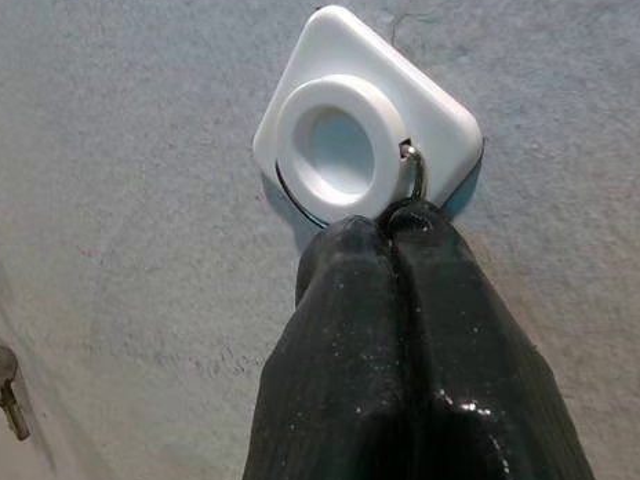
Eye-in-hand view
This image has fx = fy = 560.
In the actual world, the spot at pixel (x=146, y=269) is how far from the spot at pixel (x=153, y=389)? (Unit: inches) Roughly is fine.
Looks like 2in.
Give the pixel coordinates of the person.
This photo doesn't show any person.
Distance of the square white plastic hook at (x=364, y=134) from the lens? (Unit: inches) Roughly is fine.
Approximately 4in.
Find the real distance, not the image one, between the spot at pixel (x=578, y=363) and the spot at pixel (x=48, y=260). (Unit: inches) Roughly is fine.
Somewhere around 8in.
